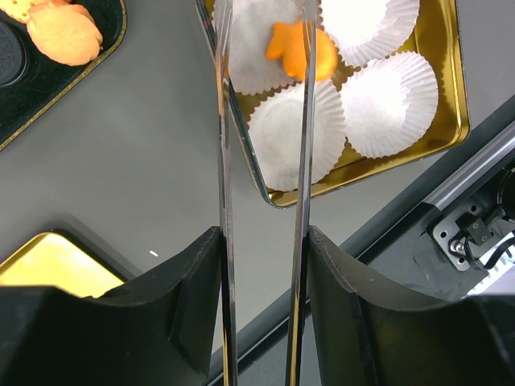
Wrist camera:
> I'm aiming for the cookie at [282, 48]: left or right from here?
Right.
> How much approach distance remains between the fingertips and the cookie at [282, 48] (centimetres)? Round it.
15 cm.
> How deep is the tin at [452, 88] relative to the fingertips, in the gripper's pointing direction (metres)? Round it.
0.14 m.
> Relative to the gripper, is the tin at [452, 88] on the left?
No.
